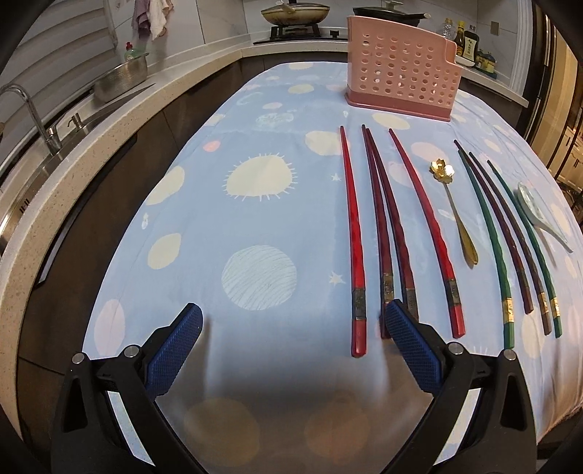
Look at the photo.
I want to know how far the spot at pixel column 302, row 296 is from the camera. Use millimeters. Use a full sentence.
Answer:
In this image, the depth of the spot at pixel column 302, row 296 is roughly 131 mm.
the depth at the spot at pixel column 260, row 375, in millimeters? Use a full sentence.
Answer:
The distance between the lens and the spot at pixel column 260, row 375 is 105 mm.
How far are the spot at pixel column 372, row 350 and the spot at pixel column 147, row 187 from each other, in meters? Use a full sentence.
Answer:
The spot at pixel column 147, row 187 lies at a distance from the spot at pixel column 372, row 350 of about 0.444 m.
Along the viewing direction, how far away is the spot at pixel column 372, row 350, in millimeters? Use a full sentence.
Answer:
The spot at pixel column 372, row 350 has a depth from the camera of 108 mm.
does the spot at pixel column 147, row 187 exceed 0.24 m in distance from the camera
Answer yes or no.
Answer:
yes
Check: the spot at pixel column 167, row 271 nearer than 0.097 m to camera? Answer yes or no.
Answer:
no
